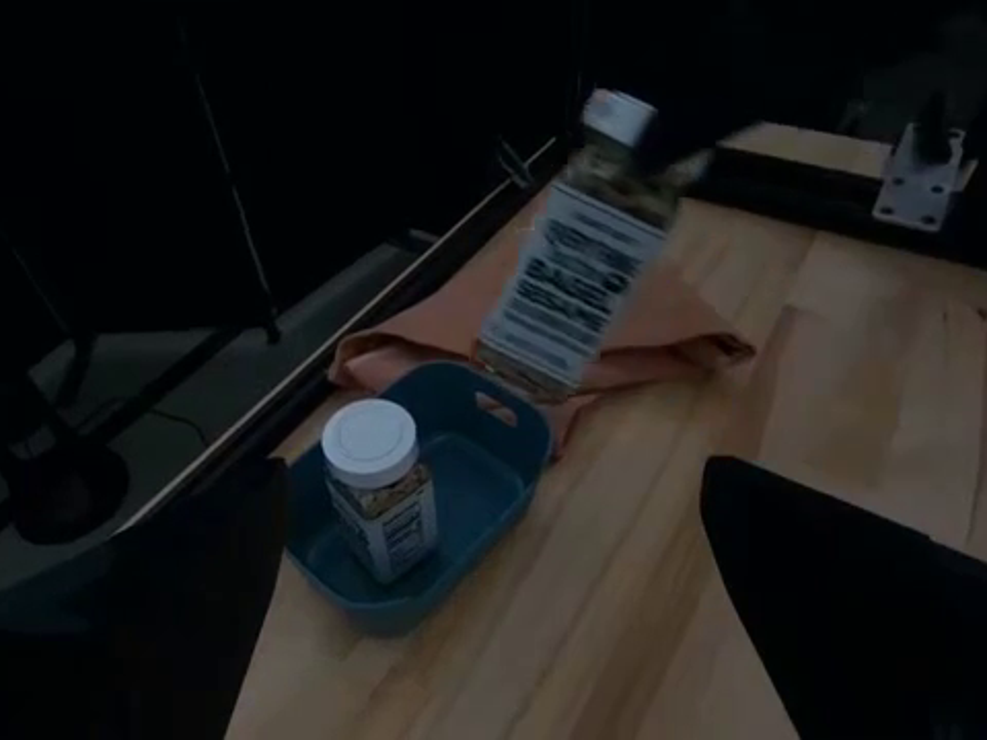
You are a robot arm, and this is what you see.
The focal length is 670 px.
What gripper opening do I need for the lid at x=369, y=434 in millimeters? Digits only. 44
